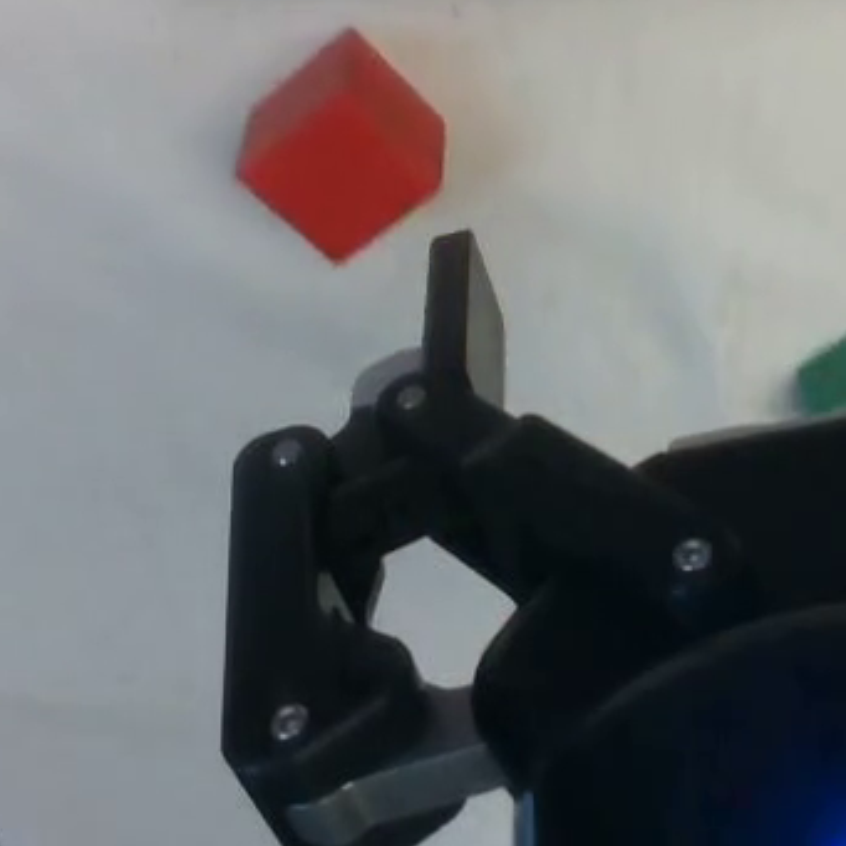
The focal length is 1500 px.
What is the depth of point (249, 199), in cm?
55.6
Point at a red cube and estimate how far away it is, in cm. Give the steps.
Location: (341, 150)
Opposite edges: (280, 215), (410, 85)
Apparent size = sqrt((410 - 280)**2 + (215 - 85)**2) = 184 px
Real size ~ 6.5 cm
Distance = focal length * real size / apparent size = 1500 * 6.5 / 184 = 53.0 cm
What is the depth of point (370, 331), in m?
0.59
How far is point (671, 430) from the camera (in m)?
0.62
